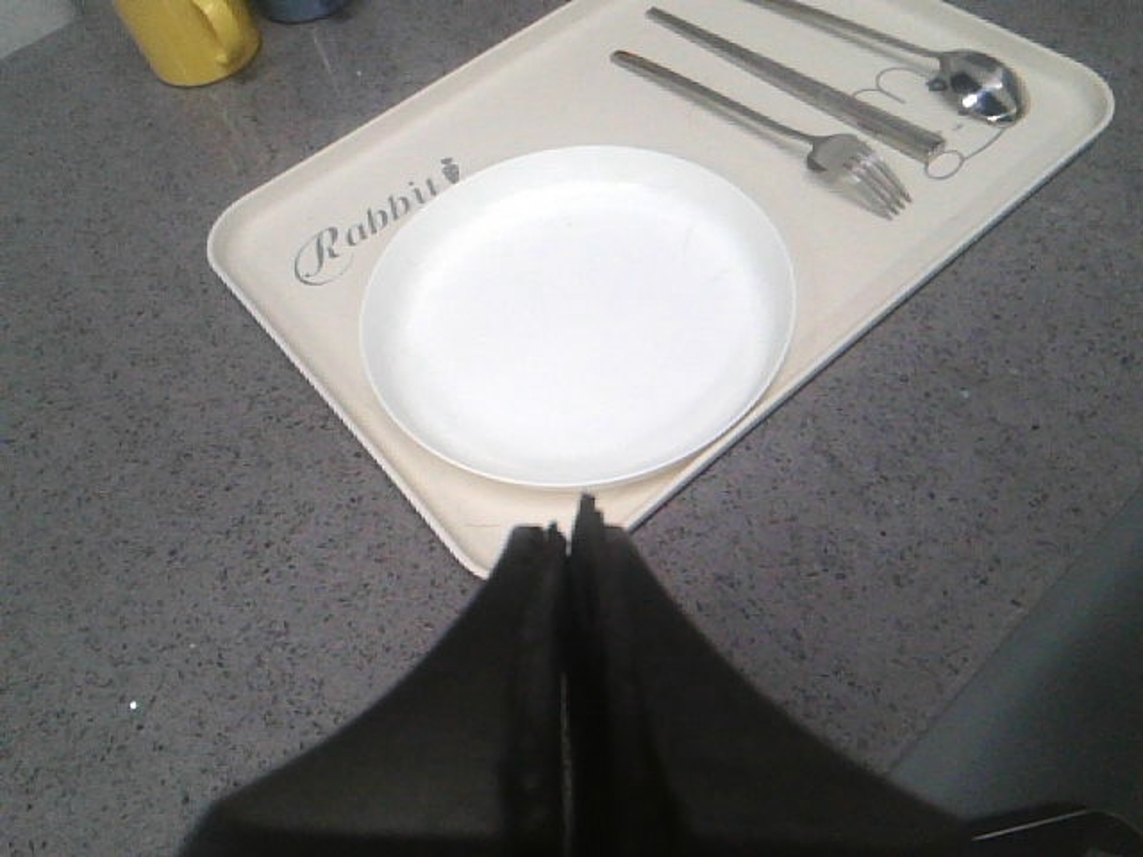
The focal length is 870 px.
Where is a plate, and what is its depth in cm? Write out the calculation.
Pixel: (577, 316)
Edge pixels: (361, 317), (793, 317)
Span in pixels = 793 - 361 = 432 px
True span ≈ 18.2 cm
Distance from the camera = focal length · true span / span in pixels = 870 · 18.2 / 432 = 36.7 cm
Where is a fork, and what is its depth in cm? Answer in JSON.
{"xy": [843, 159], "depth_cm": 42.1}
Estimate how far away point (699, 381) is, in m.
0.358
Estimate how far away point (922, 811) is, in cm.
6.1
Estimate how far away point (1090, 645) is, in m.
0.285
